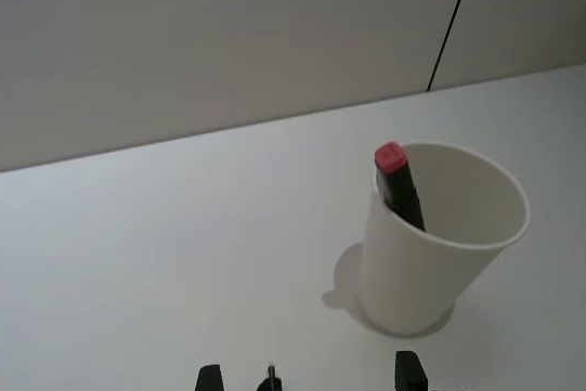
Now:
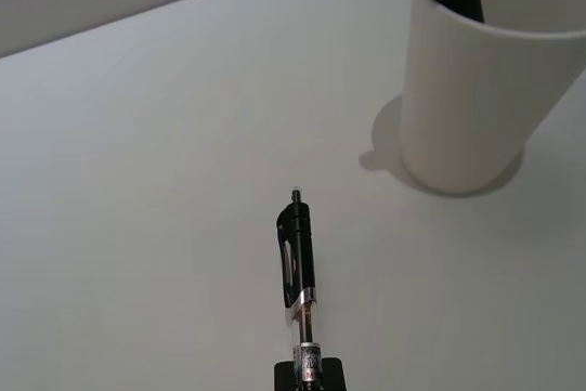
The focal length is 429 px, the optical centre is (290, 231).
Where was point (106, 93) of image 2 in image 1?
[105, 216]
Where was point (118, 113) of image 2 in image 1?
[115, 235]
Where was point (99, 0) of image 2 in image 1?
[109, 134]
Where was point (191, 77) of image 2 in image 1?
[182, 209]
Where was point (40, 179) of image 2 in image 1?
[35, 291]
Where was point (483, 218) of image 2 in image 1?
[422, 357]
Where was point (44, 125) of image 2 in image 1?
[45, 239]
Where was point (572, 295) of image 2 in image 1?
out of view
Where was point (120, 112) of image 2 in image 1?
[117, 234]
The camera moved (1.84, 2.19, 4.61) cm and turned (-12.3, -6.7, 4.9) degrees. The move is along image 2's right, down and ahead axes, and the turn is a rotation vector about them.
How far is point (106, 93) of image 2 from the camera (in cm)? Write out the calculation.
In image 1: (105, 216)
Lens distortion: small
Corrected for the turn = (105, 216) rotated by (12.3, 6.7, -4.9) degrees = (153, 138)
Parallax in x = 153 - 106 = 47 px
Pixels from centre = 153 - 290 = -137 px
Depth = (focal length * move right - pixels from centre * move ahead) / parallax = (429 * 1.84 - (-137) * 4.61) / 47 = (789.36 - (-631.57)) / 47 = 1420.93 / 47 = 30.2 cm
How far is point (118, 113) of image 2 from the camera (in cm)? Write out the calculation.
In image 1: (115, 235)
Lens distortion: small
Corrected for the turn = (115, 235) rotated by (12.3, 6.7, -4.9) degrees = (166, 156)
Parallax in x = 166 - 118 = 48 px
Pixels from centre = 166 - 290 = -124 px
Depth = (focal length * move right - pixels from centre * move ahead) / parallax = (429 * 1.84 - (-124) * 4.61) / 48 = (789.36 - (-571.64)) / 48 = 1361 / 48 = 28.4 cm
